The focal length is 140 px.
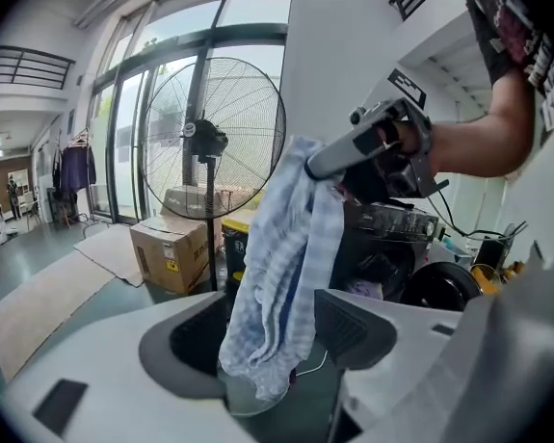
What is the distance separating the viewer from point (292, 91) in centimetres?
95.8

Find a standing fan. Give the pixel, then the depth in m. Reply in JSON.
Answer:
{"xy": [211, 131], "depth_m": 0.529}

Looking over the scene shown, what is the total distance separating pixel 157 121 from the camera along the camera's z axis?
46.54 inches

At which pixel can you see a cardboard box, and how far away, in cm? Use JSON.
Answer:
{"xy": [166, 252], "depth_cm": 75.6}

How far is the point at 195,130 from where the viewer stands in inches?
18.78

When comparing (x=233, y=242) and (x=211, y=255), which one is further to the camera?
(x=233, y=242)

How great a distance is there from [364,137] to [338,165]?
3.5cm

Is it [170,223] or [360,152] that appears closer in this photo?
[360,152]

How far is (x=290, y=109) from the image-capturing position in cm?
101.1

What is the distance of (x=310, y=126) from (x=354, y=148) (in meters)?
1.206

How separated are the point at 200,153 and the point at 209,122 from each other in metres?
0.145

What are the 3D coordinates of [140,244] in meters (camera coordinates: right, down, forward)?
(-0.941, 0.160, 0.763)

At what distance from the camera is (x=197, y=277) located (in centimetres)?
101.8

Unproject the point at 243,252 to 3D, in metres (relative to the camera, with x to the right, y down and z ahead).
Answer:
(-0.247, 0.232, 1.039)

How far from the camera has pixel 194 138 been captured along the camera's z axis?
51.3cm

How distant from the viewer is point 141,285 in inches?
32.28

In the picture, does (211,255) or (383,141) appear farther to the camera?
(211,255)

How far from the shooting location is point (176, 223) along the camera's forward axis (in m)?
0.946

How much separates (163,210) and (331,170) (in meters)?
1.398
